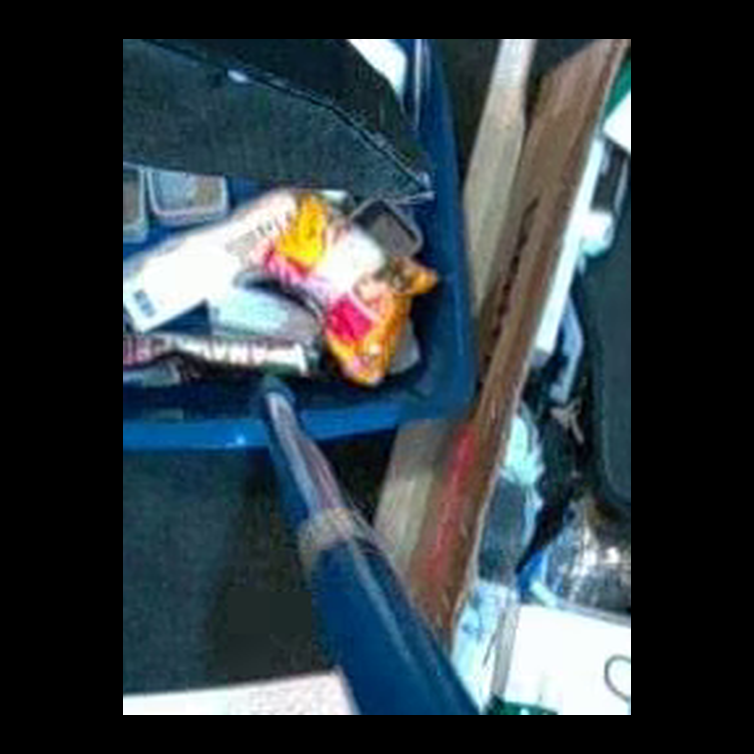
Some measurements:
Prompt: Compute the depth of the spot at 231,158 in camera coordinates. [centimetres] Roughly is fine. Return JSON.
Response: {"estimate_cm": 10}

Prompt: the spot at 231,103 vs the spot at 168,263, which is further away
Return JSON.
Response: {"estimate": "spot at 168,263"}

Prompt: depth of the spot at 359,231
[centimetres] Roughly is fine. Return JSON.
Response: {"estimate_cm": 69}

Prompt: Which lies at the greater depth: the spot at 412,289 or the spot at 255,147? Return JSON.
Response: {"estimate": "spot at 412,289"}

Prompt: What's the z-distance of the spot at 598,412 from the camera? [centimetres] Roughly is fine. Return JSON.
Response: {"estimate_cm": 69}

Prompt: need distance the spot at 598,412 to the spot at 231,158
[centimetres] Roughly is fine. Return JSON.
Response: {"estimate_cm": 62}

